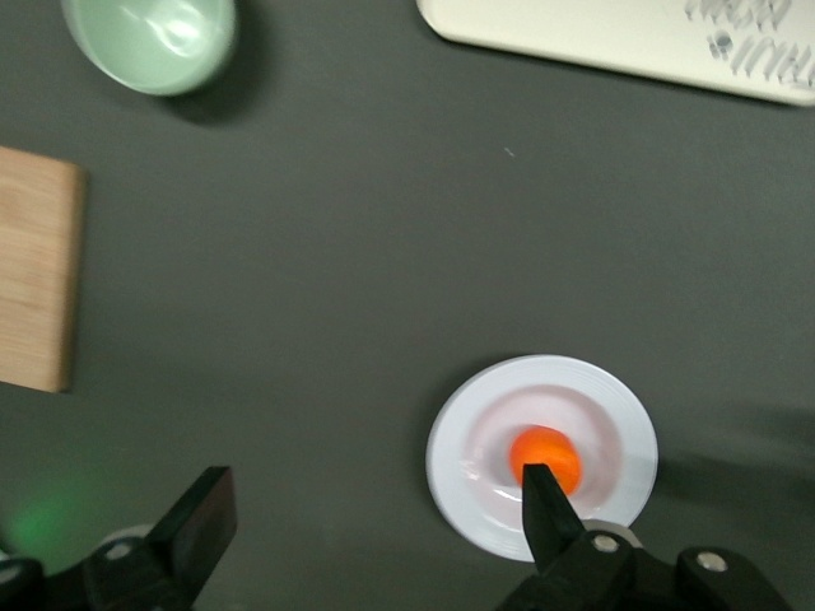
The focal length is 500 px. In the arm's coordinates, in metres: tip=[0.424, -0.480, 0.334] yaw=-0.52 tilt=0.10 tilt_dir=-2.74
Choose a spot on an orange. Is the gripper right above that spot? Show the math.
Orange: pixel (541, 444)
Spot straight below the gripper: (420, 317)
Offset right in the picture ≈ 0.116 m
Offset up in the picture ≈ -0.119 m
Picture right, in the arm's axes = (cos(yaw), sin(yaw)) = (cos(-0.52), sin(-0.52)) = (0.868, -0.497)
Picture up, in the arm's axes = (-sin(yaw), cos(yaw)) = (0.497, 0.868)
Move = offset right * picture right + offset up * picture up = 0.116 * (0.868, -0.497) + (-0.119) * (0.497, 0.868) = (0.042, -0.161) m
Target = tip + move = (0.424, -0.480) + (0.042, -0.161) = (0.466, -0.641) m
Distance to move = sqrt(0.042^2 + (-0.161)^2) = 0.166 m
Lined up (within 0.02 m)? 0.166 >= 0.02, so no
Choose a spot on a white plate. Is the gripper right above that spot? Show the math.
White plate: pixel (562, 393)
Spot straight below the gripper: (420, 317)
Offset right in the picture ≈ 0.137 m
Offset up in the picture ≈ -0.074 m
Picture right, in the arm's axes = (cos(yaw), sin(yaw)) = (cos(-0.52), sin(-0.52)) = (0.868, -0.497)
Picture up, in the arm's axes = (-sin(yaw), cos(yaw)) = (0.497, 0.868)
Move = offset right * picture right + offset up * picture up = 0.137 * (0.868, -0.497) + (-0.074) * (0.497, 0.868) = (0.082, -0.132) m
Target = tip + move = (0.424, -0.480) + (0.082, -0.132) = (0.506, -0.612) m
Distance to move = sqrt(0.082^2 + (-0.132)^2) = 0.155 m
Lined up (within 0.02 m)? 0.155 >= 0.02, so no
